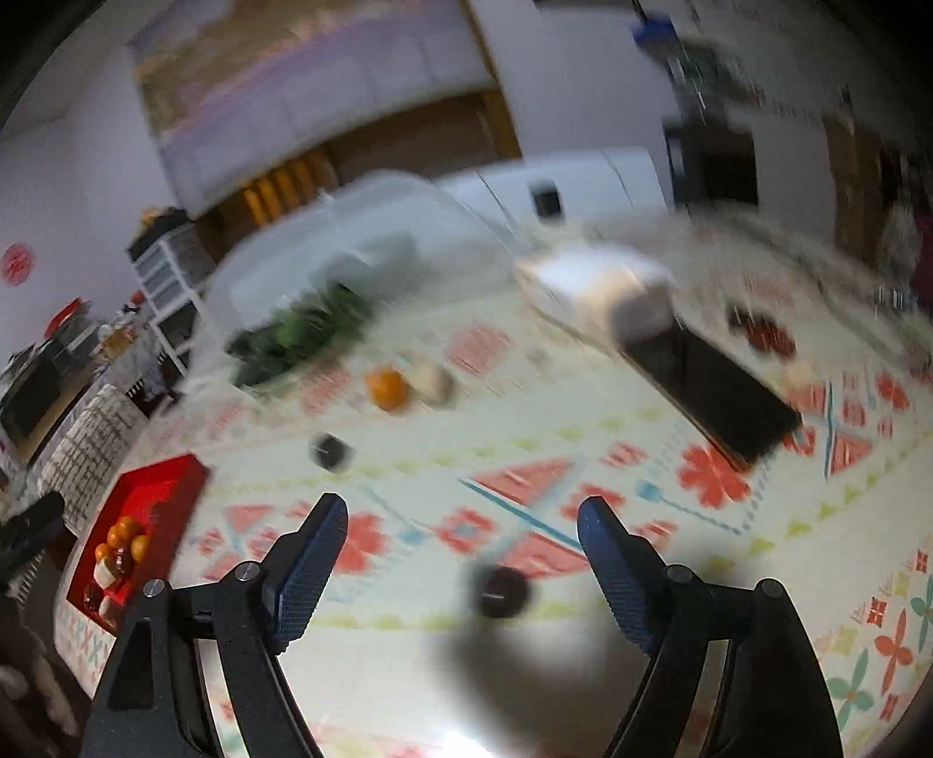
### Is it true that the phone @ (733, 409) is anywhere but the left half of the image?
yes

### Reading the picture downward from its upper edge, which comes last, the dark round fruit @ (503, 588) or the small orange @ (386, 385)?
the dark round fruit

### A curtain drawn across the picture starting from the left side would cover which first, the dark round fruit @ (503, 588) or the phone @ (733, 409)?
the dark round fruit

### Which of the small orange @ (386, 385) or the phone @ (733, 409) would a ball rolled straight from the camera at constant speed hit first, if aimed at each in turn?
the phone

